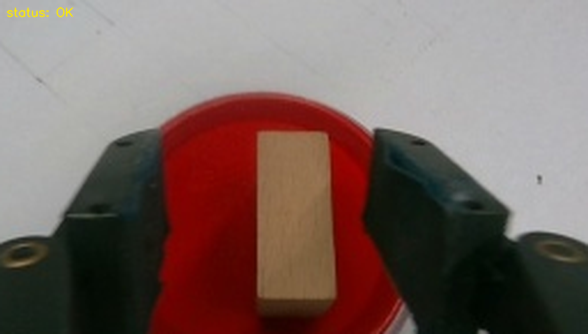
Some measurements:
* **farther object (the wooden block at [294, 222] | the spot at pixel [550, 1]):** The spot at pixel [550, 1].
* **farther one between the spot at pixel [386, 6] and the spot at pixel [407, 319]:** The spot at pixel [386, 6].
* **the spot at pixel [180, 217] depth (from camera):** 4.8 inches.
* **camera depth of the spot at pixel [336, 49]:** 6.5 inches.
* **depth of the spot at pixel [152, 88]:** 6.1 inches.
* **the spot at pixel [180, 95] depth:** 6.0 inches.
